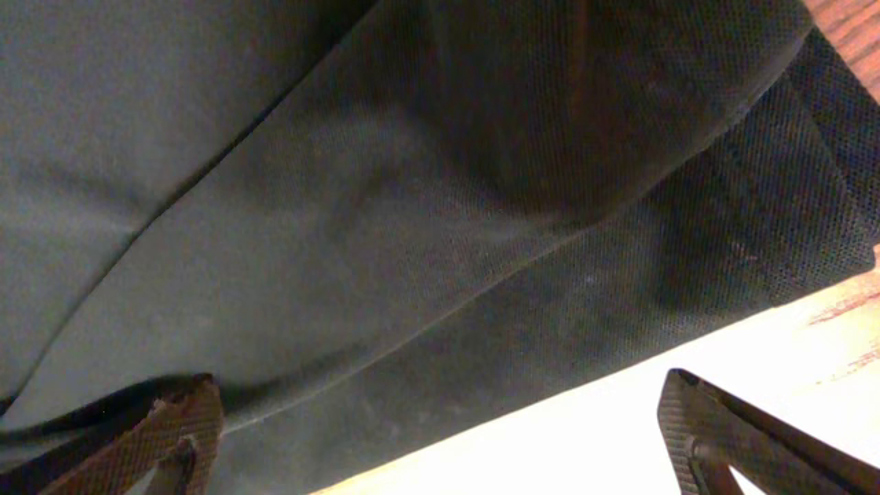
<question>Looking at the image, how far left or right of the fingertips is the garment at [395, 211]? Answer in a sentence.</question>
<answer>I need to move sideways to line up with the garment, and the move is 0.013 m left.</answer>
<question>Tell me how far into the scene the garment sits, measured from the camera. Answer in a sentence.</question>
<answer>From where the picture was taken, the garment is about 0.137 m away.</answer>
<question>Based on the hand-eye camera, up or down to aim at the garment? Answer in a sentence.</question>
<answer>For the jaws to point directly at the garment, the camera frame direction is up.</answer>
